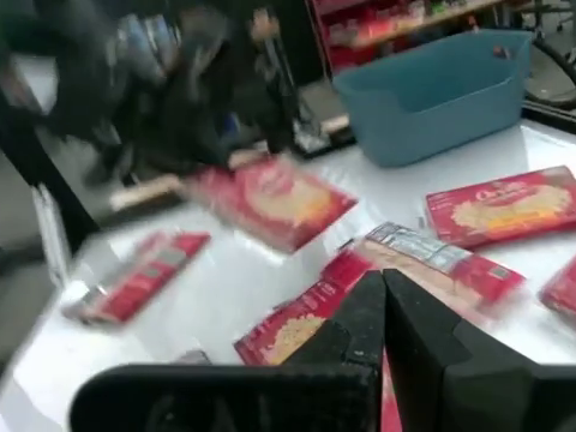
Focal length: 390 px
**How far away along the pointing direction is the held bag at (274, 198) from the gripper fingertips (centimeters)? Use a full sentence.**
Projected onto the approach axis, the distance from the fingertips to the held bag at (274, 198) comes to 21.1cm.

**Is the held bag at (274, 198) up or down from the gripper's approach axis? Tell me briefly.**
You'd move down.

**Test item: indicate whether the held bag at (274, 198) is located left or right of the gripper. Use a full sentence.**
To bring the tool in line with the held bag at (274, 198), nudge it left.

